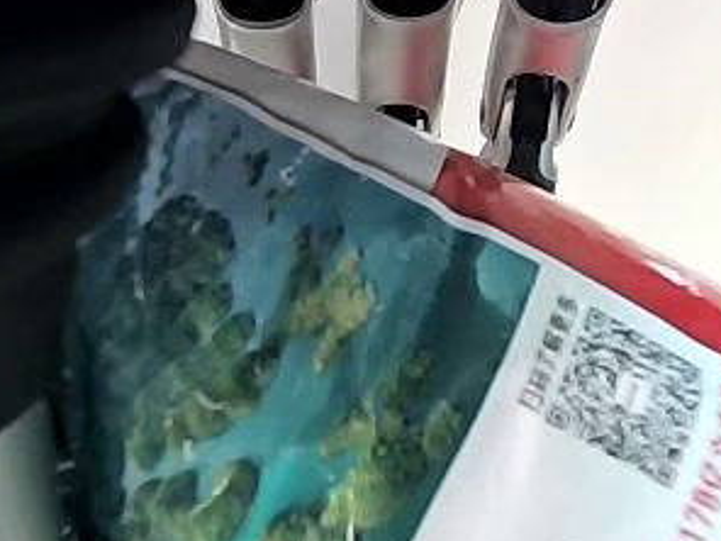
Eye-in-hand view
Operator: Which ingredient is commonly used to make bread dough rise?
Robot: Yeast
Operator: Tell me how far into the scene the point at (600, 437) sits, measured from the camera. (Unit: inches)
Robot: 2.9 in from the camera.
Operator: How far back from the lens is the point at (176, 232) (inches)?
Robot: About 3.0 in.
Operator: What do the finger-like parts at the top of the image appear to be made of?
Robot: They appear to be made of silver-coloured metal with black parts.
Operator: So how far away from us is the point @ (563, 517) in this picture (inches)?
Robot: Maybe 2.8 in.
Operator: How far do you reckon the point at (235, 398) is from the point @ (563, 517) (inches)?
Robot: I'd say 1.3 in.
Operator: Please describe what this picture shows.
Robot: A close-up view shows a package printed with an aerial-style scene of green islands and turquoise water, with metallic robotic fingers at the top and a dark, blurred shape on the left.
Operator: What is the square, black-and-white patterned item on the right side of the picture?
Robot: A QR code
